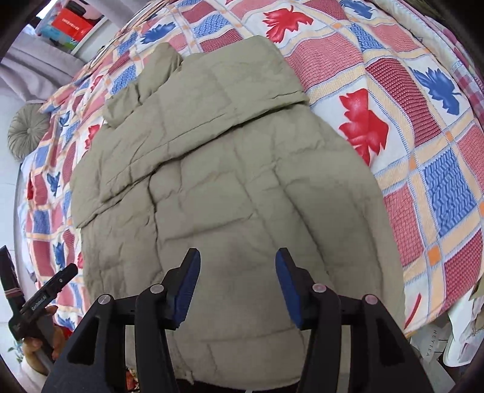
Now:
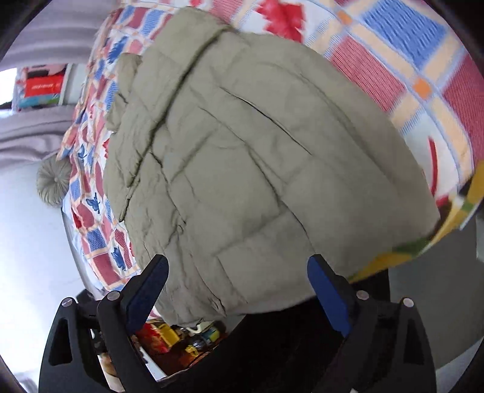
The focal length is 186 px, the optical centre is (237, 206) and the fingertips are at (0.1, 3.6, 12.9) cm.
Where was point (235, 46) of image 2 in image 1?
[309, 132]
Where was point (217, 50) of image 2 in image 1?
[286, 122]
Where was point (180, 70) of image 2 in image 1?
[234, 117]
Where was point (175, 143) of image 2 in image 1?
[187, 198]
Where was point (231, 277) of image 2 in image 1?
[218, 363]
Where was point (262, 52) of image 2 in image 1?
[335, 159]
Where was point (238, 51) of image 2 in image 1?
[311, 141]
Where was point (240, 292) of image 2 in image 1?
[223, 375]
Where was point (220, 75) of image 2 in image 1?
[280, 157]
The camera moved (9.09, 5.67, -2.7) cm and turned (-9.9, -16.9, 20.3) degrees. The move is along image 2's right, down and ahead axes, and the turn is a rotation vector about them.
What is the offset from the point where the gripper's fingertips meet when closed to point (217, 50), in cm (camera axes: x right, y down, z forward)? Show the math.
In image 1: (286, 122)
Lens distortion: too large to triangulate
Depth by eye ≈ 17.6 cm
Right of the camera ≈ -2.6 cm
Down from the camera ≈ -20.2 cm
Offset = (right, down, depth) - fingertips = (-2.6, -20.2, 17.6) - (0.1, 3.6, 12.9) = (-2.7, -23.8, 4.7) cm
Is that point where the fingertips would close? no
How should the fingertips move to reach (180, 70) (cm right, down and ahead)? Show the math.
In image 1: (234, 117)
Lens distortion: too large to triangulate
Depth by eye ≈ 21.0 cm
Right of the camera ≈ -8.3 cm
Down from the camera ≈ -20.0 cm
Offset = (right, down, depth) - fingertips = (-8.3, -20.0, 21.0) - (0.1, 3.6, 12.9) = (-8.4, -23.6, 8.1) cm
Is that point where the fingertips would close? no
